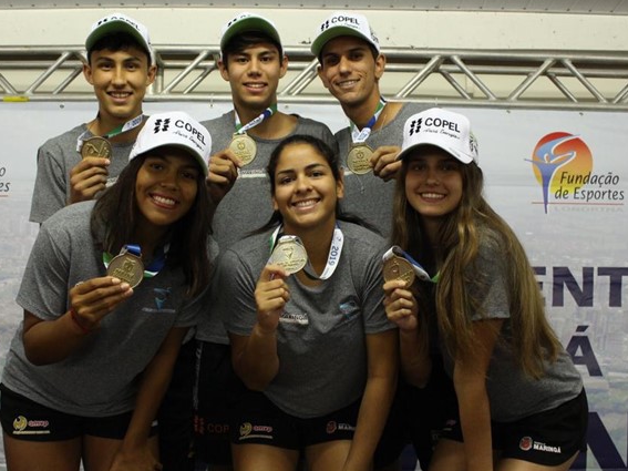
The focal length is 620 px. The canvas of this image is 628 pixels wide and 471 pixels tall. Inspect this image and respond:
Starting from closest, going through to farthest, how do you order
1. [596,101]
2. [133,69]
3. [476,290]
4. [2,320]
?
[476,290] < [133,69] < [2,320] < [596,101]

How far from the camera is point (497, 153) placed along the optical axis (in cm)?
364

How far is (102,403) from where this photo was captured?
2.08 m

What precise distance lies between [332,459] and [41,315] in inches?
42.2

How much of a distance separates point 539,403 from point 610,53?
2.41m

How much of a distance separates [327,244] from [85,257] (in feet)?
2.57

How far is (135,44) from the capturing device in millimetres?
2362

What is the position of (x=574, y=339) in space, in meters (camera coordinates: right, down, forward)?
(1.47, 0.59, 3.56)

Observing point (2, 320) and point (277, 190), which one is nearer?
point (277, 190)

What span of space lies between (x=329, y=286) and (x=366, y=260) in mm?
151

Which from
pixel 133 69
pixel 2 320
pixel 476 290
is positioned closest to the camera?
pixel 476 290

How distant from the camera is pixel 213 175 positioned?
2.14 meters

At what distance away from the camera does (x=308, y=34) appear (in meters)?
4.48

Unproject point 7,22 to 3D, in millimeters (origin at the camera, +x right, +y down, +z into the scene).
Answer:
(-2232, -1547, 4445)

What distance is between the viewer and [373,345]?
2064 millimetres

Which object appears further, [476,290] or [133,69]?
[133,69]

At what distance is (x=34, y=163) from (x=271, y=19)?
196 cm

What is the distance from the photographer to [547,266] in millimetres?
3591

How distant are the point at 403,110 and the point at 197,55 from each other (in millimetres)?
1674

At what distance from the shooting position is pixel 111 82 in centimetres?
231

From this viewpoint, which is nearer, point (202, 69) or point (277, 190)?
point (277, 190)

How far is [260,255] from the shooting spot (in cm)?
209

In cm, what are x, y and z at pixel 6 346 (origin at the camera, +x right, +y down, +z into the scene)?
(-176, 63, 348)
